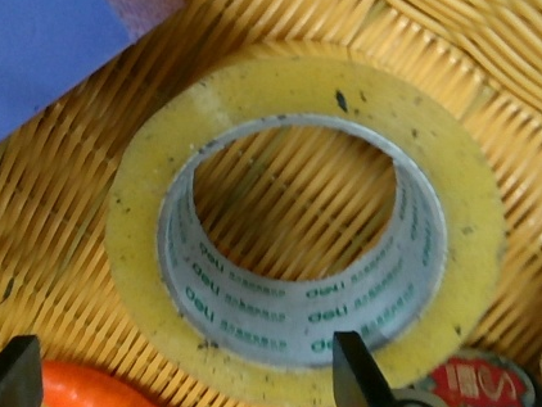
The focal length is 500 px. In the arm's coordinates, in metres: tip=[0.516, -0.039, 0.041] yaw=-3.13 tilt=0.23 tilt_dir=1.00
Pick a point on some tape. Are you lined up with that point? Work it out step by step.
Tape: pixel (251, 334)
Where the gripper would land: (188, 340)
Gap right in the image ≈ 0.020 m
Gap up in the image ≈ 0.000 m
Image right, in the arm's axes = (cos(yaw), sin(yaw)) = (cos(-3.13), sin(-3.13)) = (-1.000, -0.012)
Image up, in the arm's axes = (-sin(yaw), cos(yaw)) = (0.012, -1.000)
Move = gap right · image right + gap up · image up = 0.020 · (-1.000, -0.012) + 0.000 · (0.012, -1.000) = (-0.020, 0.000) m
Target = tip + move = (0.516, -0.039) + (-0.020, 0.000) = (0.496, -0.039) m
Length of the move = √((-0.020)² + 0.000²) = 0.02000 m
Lined up (within 0.02 m)? 0.02000 ≥ 0.02, so no
